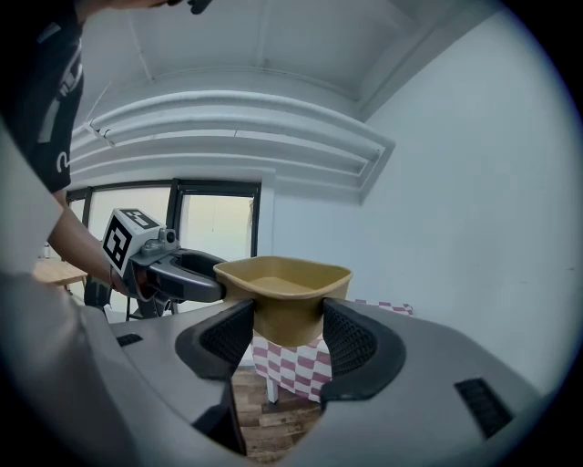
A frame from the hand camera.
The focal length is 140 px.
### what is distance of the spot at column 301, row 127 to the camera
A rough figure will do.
3 feet

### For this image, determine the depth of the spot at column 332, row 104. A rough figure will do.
4 feet

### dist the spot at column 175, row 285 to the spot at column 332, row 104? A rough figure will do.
7 feet

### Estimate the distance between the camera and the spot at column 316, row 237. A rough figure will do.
4 feet

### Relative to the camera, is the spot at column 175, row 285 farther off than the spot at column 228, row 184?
no

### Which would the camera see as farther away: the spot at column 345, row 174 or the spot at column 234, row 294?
the spot at column 345, row 174

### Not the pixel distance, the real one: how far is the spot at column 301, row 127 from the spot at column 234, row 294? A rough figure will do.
4 feet

